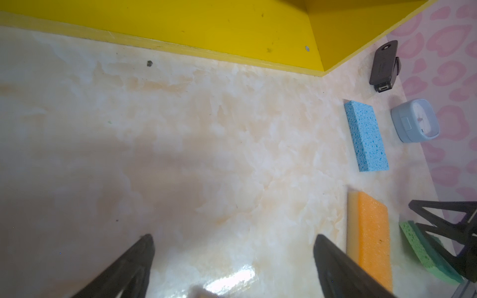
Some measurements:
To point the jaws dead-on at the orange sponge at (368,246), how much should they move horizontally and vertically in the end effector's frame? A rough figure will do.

18 centimetres to the right and 12 centimetres down

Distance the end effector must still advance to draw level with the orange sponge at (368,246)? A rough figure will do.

Approx. 8 centimetres

